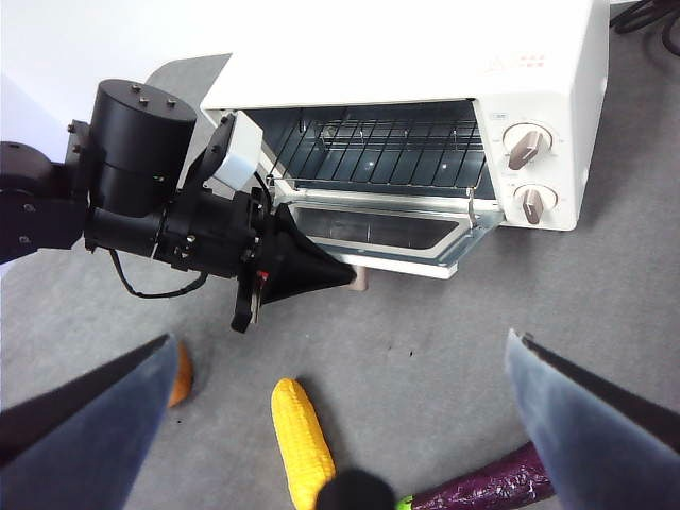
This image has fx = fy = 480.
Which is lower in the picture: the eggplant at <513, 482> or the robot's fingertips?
The eggplant at <513, 482>.
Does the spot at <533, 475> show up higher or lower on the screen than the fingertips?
Lower.
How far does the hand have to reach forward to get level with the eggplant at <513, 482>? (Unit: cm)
Approx. 16.8 cm.
